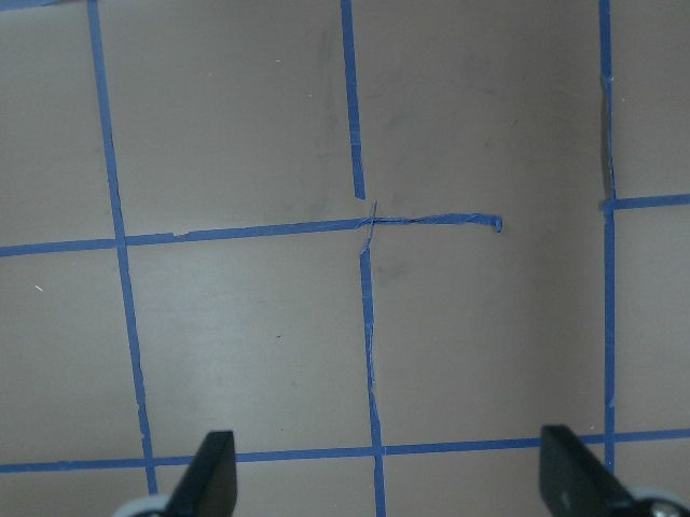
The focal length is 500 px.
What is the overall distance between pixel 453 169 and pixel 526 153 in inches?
2.79

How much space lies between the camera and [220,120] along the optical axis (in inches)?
19.09

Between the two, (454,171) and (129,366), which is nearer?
(454,171)

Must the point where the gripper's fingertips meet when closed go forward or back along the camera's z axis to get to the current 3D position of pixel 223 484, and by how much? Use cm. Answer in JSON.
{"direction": "back", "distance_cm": 2.8}

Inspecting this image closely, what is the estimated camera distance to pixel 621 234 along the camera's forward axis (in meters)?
0.485

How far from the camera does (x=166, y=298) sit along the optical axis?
51.1cm

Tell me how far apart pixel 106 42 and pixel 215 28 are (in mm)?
107

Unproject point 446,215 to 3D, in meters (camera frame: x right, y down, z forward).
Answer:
(0.098, -0.044, 0.489)

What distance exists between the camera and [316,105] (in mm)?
480

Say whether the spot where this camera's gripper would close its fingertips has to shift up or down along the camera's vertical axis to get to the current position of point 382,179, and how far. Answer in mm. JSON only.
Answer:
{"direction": "up", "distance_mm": 137}

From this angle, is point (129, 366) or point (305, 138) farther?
point (129, 366)

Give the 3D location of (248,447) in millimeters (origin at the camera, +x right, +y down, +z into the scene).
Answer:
(-103, 198, 530)

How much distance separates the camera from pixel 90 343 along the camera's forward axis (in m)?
0.521

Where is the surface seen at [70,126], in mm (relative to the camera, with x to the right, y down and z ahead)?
(-271, -132, 491)

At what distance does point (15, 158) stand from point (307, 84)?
301 mm

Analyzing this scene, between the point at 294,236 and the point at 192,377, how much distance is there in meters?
0.184

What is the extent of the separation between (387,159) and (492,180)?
10.3 centimetres

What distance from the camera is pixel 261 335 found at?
1.682ft

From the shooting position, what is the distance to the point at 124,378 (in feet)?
1.721

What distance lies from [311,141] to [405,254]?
0.144 metres

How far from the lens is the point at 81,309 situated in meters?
0.516

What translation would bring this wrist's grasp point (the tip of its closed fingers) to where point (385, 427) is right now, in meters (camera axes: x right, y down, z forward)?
(0.029, 0.116, 0.361)

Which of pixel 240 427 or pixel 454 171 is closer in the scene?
pixel 454 171

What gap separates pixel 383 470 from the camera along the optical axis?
0.528 m

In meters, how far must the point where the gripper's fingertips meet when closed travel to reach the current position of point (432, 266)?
0.348
